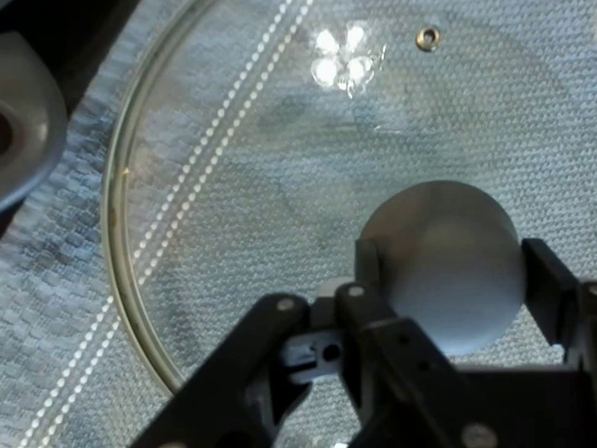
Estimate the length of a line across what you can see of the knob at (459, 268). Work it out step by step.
Real span: about 6.2 cm
Edge pixels: (382, 204), (515, 315)
Span in the image = sqrt((515 - 382)^2 + (315 - 204)^2) = 173 px
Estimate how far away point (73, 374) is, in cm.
23.8
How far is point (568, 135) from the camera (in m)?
0.271
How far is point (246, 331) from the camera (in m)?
0.105
